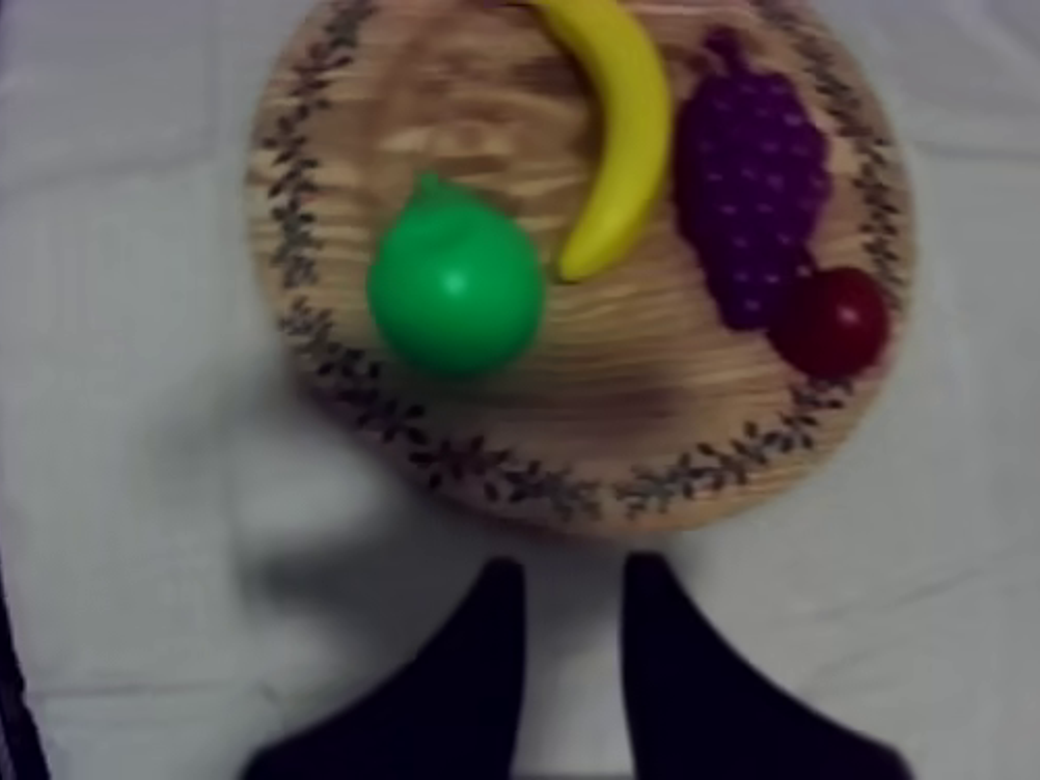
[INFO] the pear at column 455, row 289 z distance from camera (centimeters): 26
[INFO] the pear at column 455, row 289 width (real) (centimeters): 6
